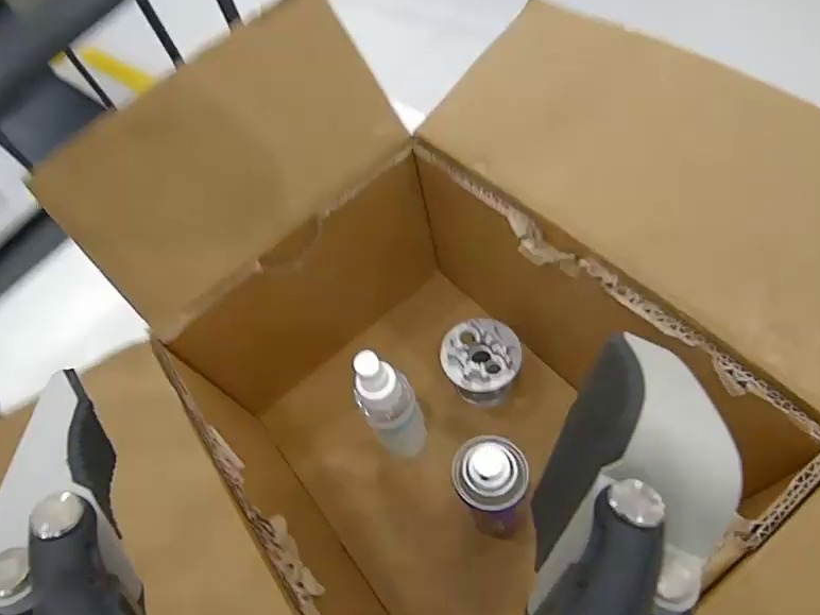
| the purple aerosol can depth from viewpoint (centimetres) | 28.6 |
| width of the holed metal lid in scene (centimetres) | 6.2 |
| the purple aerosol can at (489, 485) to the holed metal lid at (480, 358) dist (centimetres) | 11.8 |
